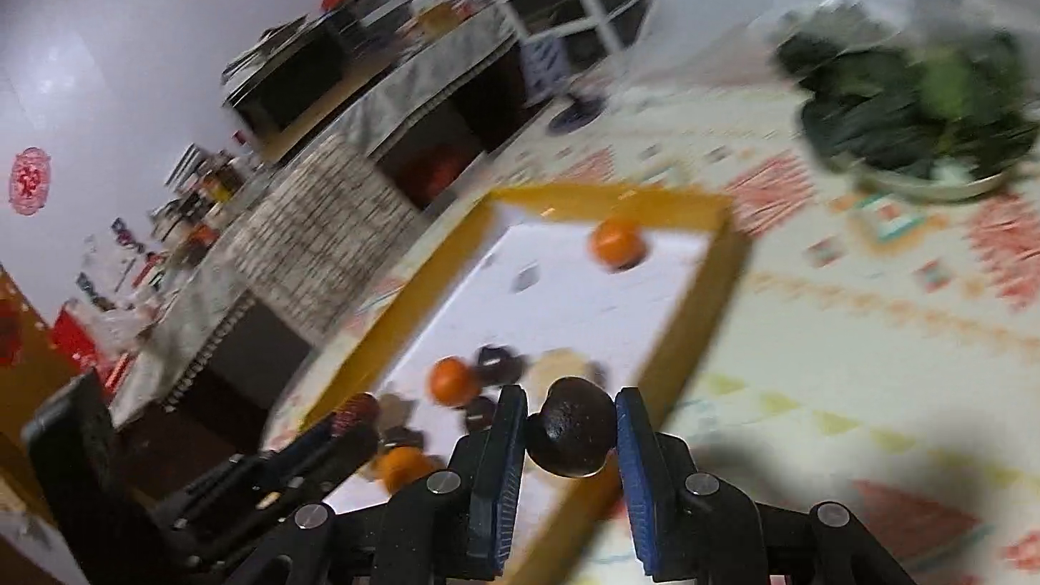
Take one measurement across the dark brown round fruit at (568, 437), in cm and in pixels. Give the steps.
Real size ≈ 2.7 cm
Edges: (549, 472), (598, 385)
Size in pixels = √((598 - 549)² + (472 - 385)²) = 100 px
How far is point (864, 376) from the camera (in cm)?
17.1
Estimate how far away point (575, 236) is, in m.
0.347
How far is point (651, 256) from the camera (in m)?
0.291
